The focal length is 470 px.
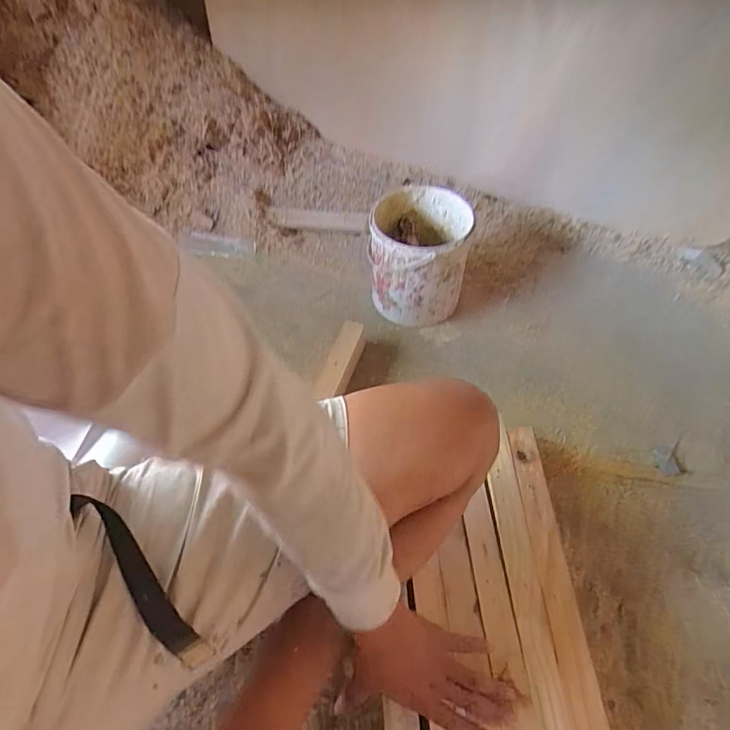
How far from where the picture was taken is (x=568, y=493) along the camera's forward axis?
0.710m

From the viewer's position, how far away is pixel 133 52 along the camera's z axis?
44.28 inches

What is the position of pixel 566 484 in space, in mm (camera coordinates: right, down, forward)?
(309, 183, 718)

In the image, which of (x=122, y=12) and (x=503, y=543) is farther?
(x=122, y=12)

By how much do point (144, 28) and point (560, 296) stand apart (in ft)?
3.878

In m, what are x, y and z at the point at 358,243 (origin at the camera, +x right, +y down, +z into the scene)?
(-0.015, -0.274, 1.054)

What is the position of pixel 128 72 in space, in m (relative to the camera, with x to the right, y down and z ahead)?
(-0.545, -0.674, 1.077)

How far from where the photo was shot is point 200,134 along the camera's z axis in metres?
1.091

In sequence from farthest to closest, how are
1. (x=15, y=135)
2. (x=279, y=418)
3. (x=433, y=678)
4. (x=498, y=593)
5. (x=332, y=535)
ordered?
(x=498, y=593), (x=433, y=678), (x=332, y=535), (x=279, y=418), (x=15, y=135)

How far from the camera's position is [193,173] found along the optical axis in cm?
112.2

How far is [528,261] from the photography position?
3.308ft

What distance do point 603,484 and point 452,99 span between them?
3.190 feet

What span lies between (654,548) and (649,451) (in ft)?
0.489

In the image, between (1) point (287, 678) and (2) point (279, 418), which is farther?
(1) point (287, 678)

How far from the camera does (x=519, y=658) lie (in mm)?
533

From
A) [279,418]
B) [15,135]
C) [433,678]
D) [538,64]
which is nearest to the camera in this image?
[15,135]

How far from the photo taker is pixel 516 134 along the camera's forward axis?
1148 millimetres

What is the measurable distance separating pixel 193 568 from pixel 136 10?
4.365 feet

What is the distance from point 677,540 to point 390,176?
3.107 ft

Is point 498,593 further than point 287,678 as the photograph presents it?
Yes

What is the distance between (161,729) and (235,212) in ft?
3.140

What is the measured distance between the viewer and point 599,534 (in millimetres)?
675

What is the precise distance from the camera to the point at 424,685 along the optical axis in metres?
0.463
